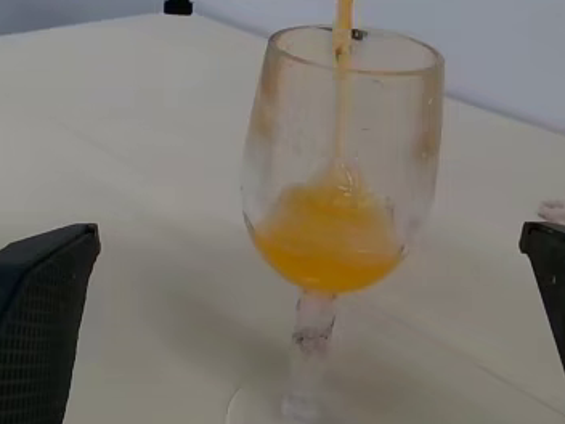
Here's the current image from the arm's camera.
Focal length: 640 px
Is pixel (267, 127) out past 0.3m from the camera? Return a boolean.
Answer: false
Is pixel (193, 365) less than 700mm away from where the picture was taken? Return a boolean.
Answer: true
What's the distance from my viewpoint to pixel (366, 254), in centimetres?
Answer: 21.6cm
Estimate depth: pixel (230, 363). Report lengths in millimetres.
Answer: 312mm
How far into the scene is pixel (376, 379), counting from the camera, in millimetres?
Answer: 312mm
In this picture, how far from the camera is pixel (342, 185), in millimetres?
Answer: 205mm
